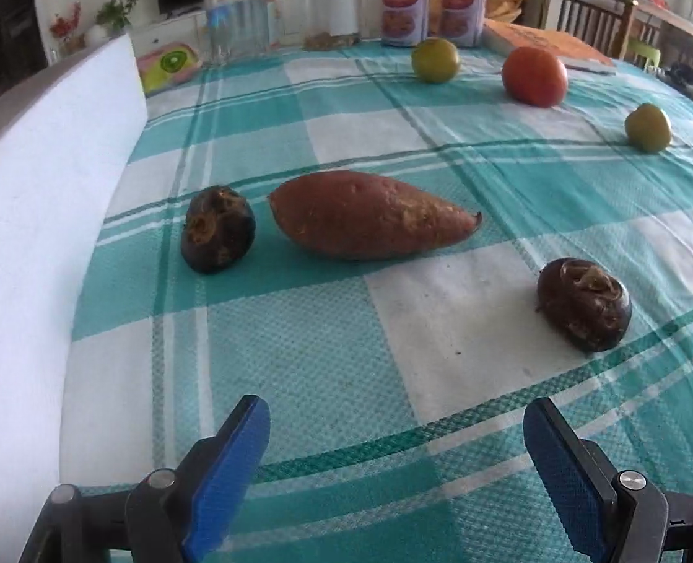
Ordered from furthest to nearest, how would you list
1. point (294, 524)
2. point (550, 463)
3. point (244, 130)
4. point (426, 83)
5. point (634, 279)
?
1. point (426, 83)
2. point (244, 130)
3. point (634, 279)
4. point (294, 524)
5. point (550, 463)

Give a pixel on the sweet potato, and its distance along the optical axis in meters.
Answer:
[371,216], 0.157 meters

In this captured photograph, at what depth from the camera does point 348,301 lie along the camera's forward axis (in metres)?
0.16

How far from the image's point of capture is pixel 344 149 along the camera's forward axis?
25.1cm

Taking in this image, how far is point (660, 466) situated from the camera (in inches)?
3.83

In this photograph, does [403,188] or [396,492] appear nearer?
[396,492]

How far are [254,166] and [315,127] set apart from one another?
0.212 feet

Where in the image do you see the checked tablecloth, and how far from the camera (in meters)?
(336, 384), 0.139 meters

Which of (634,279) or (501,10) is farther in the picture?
(501,10)

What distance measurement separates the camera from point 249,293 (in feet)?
0.56

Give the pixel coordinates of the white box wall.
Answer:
(15, 259)

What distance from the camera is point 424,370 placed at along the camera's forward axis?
139 millimetres

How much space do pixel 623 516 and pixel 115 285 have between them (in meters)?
0.23

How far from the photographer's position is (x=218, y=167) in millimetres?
249

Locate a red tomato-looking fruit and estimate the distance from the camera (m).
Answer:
[534,75], 0.288 m

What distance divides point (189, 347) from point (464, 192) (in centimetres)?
16.8

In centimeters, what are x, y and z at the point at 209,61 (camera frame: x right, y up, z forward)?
(-19.1, 29.2, 42.6)

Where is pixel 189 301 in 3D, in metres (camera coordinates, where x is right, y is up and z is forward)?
(-0.074, -0.009, 0.169)

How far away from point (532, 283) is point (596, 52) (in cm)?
57.6

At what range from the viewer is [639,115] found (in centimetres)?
24.9

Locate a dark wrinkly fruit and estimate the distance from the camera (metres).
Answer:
[584, 303], 0.131 metres

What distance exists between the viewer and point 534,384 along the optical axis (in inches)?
5.12
